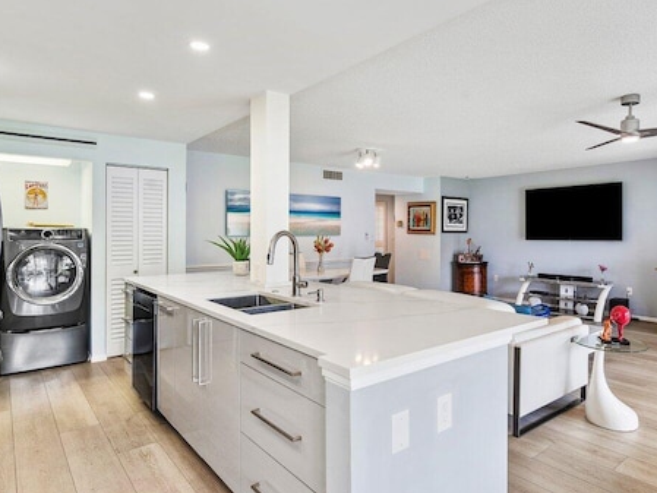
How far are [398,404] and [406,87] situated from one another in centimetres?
253

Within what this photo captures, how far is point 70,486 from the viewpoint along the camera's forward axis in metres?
2.33

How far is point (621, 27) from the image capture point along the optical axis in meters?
2.10

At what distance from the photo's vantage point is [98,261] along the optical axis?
15.0 ft

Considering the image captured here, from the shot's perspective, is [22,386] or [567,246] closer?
[22,386]

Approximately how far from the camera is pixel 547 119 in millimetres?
3875

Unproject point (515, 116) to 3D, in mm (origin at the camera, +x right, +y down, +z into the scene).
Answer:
(1737, -1202, 3829)

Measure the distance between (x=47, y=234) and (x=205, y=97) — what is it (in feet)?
6.77

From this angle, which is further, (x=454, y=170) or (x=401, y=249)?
(x=401, y=249)

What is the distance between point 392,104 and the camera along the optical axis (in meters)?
3.65

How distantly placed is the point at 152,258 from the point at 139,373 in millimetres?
1791

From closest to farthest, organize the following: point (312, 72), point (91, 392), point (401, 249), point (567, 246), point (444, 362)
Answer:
point (444, 362) < point (312, 72) < point (91, 392) < point (567, 246) < point (401, 249)

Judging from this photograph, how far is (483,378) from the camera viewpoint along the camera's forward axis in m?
1.62

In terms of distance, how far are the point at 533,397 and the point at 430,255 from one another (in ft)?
18.8

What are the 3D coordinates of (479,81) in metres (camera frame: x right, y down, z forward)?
(1.08, -1.18, 2.98)

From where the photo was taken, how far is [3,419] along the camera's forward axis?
3.20 meters

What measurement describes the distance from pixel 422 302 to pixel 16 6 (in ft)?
8.17

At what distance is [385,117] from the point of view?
4.09 m

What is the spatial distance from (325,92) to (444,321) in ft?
7.28

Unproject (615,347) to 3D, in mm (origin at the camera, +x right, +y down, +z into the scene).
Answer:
(1866, 655, 2656)

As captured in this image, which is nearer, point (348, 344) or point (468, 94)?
point (348, 344)

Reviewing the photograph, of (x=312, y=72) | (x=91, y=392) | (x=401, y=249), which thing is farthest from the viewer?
(x=401, y=249)

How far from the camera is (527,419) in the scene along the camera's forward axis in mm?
2951
